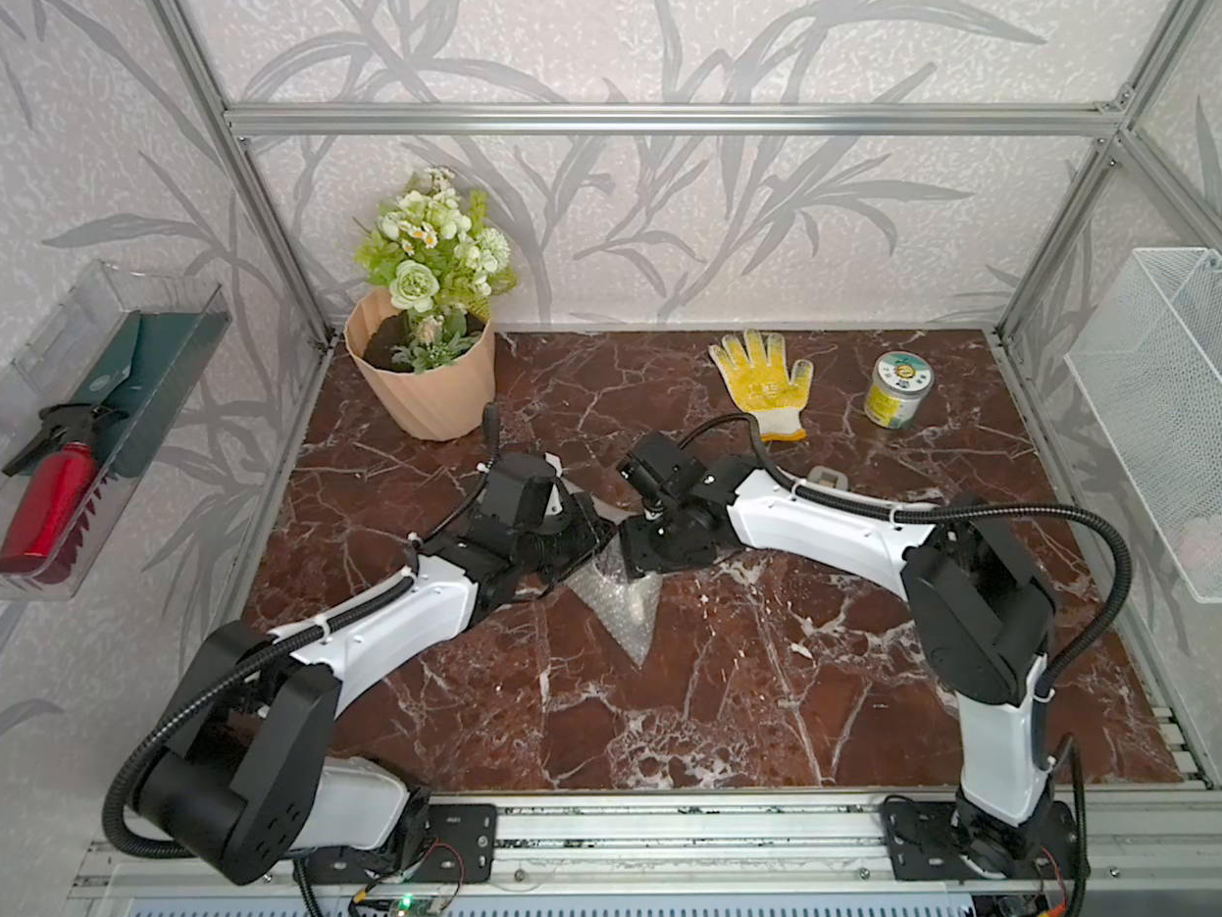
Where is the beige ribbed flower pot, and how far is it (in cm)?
(448, 404), 98.3 cm
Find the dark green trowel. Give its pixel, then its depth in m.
(142, 373), 0.736 m
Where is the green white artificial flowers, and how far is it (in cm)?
(432, 245), 91.7 cm
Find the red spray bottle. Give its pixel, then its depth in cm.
(38, 537), 57.3 cm
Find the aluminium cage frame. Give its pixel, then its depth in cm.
(246, 125), 94.9 cm
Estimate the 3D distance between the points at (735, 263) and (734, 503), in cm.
62.1
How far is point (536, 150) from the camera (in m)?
1.01
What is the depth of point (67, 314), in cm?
72.1
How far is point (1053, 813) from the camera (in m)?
0.76
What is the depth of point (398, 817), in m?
0.64
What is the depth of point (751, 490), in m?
0.65
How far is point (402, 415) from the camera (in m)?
1.01
